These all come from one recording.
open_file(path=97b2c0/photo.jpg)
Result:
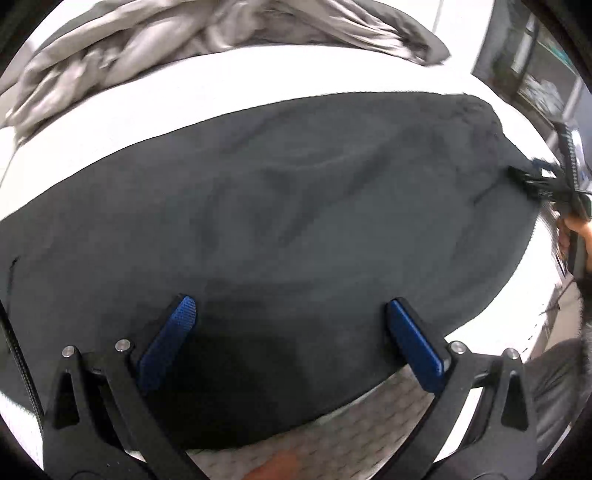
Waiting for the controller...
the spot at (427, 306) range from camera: 12 centimetres
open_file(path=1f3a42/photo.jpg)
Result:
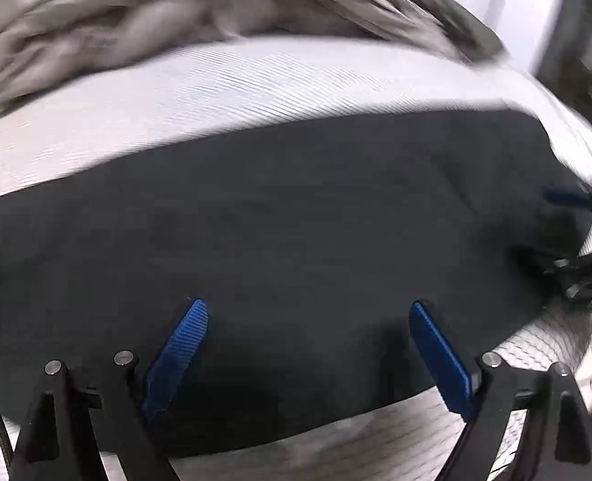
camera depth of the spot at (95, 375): 7 centimetres
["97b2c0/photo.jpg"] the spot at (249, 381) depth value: 10 centimetres
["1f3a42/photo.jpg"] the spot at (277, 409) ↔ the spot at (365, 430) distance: 5 centimetres
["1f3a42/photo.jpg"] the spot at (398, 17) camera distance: 47 centimetres
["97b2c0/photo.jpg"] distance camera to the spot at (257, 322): 11 centimetres
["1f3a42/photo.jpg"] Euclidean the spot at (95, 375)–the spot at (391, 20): 75 centimetres
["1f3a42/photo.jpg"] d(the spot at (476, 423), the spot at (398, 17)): 73 centimetres
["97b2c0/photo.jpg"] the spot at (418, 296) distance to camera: 12 centimetres
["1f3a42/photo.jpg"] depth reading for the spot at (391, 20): 47 centimetres
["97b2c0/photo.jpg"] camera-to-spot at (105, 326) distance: 10 centimetres
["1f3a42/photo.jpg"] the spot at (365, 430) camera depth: 11 centimetres
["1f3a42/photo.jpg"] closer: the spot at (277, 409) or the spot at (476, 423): the spot at (476, 423)
